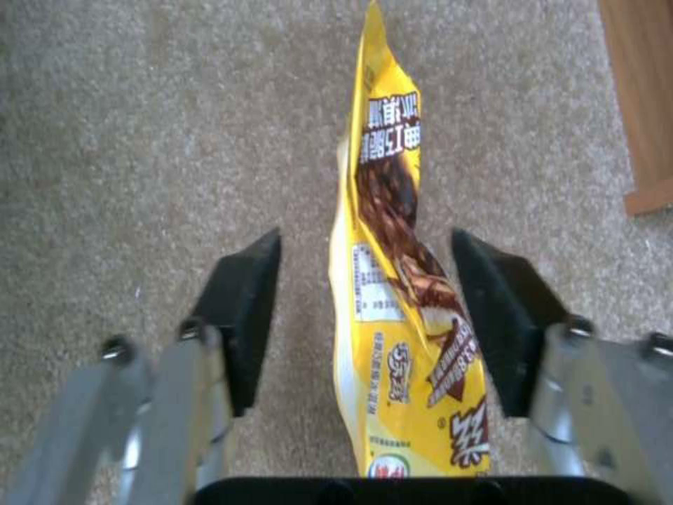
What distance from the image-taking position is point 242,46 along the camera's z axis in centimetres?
20.4

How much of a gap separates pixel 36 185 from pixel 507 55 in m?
0.29

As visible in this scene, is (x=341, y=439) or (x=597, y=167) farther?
(x=597, y=167)

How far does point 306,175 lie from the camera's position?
0.20 metres

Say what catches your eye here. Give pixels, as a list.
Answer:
- yellow snack wrapper [402, 301]

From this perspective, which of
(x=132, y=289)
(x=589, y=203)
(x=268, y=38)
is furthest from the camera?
(x=589, y=203)

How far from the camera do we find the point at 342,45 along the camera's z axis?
21.8 centimetres

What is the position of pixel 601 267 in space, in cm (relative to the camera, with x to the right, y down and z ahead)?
(18.6, 0.8, 24.0)

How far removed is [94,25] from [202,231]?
104mm

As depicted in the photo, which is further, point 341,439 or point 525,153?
point 525,153

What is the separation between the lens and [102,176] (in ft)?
0.59

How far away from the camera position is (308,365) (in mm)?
190

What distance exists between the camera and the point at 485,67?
0.784ft

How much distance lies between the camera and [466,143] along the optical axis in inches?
8.98

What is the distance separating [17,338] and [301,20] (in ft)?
0.65

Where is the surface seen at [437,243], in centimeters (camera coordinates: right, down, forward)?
(6.2, -0.4, 21.4)

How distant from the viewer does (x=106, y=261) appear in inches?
6.90

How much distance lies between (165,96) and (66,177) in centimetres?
5.9
